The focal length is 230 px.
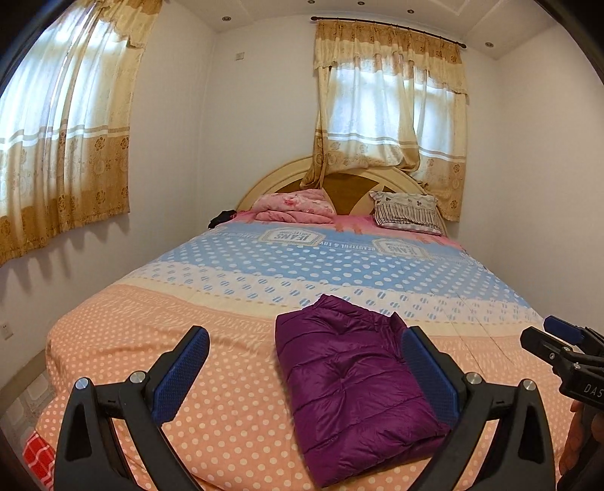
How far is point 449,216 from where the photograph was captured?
5.724ft

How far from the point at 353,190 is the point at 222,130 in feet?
4.52

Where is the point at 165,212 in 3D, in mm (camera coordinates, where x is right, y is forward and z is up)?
(-1199, 1723, 409)

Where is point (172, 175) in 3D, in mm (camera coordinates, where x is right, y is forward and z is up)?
(-1154, 1705, 746)

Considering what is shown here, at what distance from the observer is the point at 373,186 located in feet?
5.93

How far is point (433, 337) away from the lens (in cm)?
47.9

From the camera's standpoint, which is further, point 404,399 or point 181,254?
point 181,254

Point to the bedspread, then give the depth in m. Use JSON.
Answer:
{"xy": [165, 324], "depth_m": 0.440}

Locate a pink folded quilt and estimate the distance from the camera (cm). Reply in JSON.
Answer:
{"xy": [298, 206], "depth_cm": 153.0}

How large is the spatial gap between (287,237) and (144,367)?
94.8 centimetres

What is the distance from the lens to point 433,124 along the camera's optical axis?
1.54m

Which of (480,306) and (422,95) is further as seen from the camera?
(422,95)

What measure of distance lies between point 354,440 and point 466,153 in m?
2.24

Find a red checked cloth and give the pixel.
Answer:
[36, 457]

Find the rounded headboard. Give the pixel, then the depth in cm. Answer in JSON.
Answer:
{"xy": [351, 181], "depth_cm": 183.1}

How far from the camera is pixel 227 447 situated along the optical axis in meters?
0.22

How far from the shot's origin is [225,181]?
2058 millimetres

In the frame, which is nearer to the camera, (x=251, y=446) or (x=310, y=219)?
(x=251, y=446)

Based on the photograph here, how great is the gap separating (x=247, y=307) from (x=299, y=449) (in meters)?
0.38

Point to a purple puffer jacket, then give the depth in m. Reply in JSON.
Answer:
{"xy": [355, 381], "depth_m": 0.283}

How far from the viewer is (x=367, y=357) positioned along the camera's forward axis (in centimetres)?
31.5

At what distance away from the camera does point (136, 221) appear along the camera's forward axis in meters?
1.40

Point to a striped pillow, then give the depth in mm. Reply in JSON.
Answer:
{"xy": [407, 211], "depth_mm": 1631}
